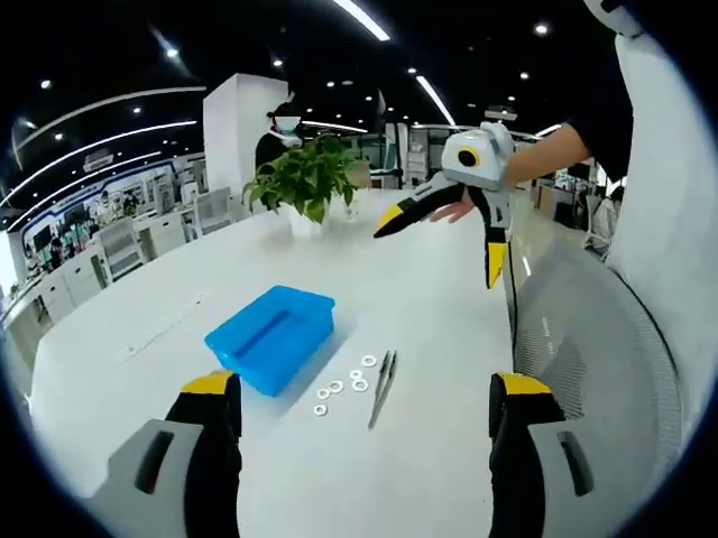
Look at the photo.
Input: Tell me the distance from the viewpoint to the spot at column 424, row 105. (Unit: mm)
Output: 4385 mm
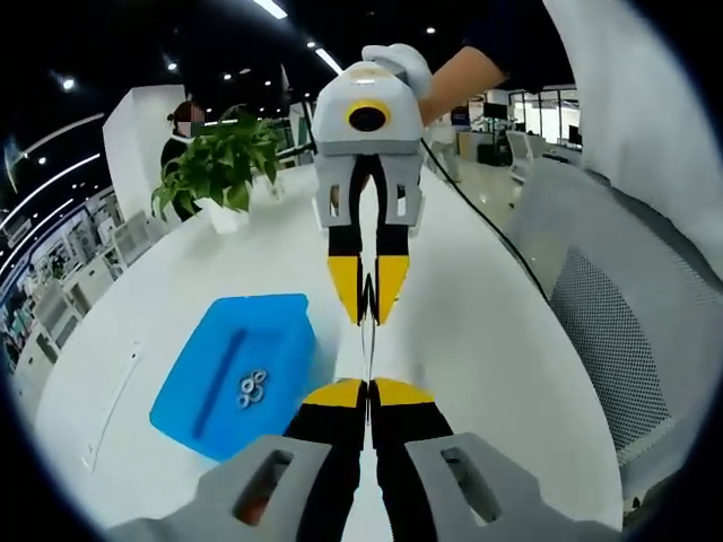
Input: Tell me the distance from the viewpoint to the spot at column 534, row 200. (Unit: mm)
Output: 296 mm
